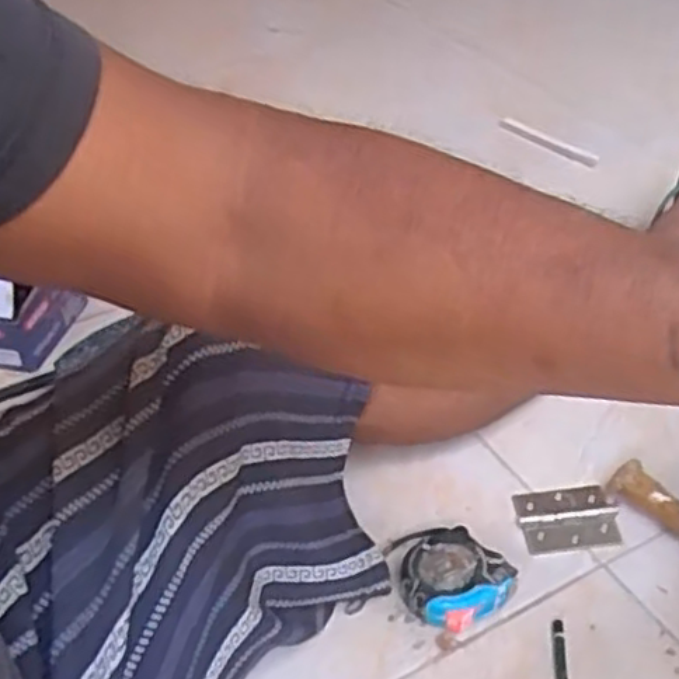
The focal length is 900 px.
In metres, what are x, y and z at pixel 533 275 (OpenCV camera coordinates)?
(0.068, -0.022, 0.312)

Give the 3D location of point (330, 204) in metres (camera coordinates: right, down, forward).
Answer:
(-0.003, -0.050, 0.342)

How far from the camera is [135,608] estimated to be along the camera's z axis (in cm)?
47.7

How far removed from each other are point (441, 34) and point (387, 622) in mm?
1230

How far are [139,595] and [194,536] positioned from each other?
0.05m

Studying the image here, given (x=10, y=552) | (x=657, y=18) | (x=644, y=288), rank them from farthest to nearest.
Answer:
(x=657, y=18) → (x=10, y=552) → (x=644, y=288)

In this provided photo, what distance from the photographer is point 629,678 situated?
0.60 meters

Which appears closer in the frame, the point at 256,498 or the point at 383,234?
the point at 383,234

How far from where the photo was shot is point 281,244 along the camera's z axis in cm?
34.8

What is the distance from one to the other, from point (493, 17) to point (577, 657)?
1.34 m

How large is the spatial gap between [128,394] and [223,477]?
0.08 m

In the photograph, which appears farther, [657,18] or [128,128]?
[657,18]

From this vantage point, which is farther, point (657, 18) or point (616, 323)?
point (657, 18)

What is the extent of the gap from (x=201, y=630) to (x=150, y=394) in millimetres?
146

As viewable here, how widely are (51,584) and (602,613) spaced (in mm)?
387

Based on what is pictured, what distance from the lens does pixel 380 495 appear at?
2.391 ft

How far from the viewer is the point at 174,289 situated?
0.35m

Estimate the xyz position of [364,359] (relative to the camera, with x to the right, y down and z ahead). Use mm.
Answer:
(10, 8, 358)

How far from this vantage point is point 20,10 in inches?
12.03

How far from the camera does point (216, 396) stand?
0.57m

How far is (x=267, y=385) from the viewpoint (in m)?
0.59

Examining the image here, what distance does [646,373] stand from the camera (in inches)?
12.33

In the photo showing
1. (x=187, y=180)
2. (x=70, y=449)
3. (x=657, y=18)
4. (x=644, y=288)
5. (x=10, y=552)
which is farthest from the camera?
(x=657, y=18)
